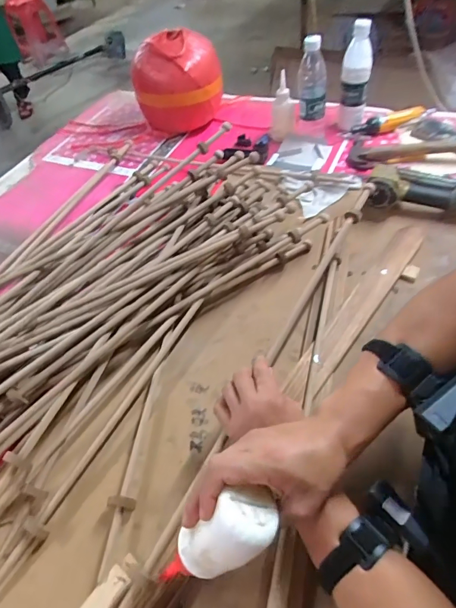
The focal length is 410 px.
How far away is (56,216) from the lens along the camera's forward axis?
34.70 inches

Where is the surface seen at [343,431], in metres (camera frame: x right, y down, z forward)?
(0.108, 0.119, 0.386)

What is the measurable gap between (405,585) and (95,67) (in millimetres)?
2825

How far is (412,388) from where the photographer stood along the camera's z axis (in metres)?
0.397

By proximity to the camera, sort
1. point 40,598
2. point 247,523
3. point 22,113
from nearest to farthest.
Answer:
point 247,523, point 40,598, point 22,113

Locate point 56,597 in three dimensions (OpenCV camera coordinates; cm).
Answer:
(-19.1, 32.8, 46.0)

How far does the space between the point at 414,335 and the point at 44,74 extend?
256.1 cm

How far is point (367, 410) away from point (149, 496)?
0.981ft

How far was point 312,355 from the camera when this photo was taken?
598 mm

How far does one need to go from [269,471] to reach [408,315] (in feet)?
0.703

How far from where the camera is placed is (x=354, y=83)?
34.86 inches

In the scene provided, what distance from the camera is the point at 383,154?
88.2cm

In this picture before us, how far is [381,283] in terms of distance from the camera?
2.176 ft

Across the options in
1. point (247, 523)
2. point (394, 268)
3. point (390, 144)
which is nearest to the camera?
point (247, 523)

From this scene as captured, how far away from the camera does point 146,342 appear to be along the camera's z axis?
2.084 ft

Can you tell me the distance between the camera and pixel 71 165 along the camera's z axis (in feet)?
3.386

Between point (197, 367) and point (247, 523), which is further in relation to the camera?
point (197, 367)

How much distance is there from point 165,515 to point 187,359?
0.221m

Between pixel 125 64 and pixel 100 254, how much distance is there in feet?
7.332

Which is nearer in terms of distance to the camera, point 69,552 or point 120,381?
point 69,552

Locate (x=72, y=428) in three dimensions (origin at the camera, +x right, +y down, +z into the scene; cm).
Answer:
(-21.5, 17.2, 57.3)

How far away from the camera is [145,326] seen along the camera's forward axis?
2.059ft

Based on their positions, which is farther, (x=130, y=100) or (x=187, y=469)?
(x=130, y=100)
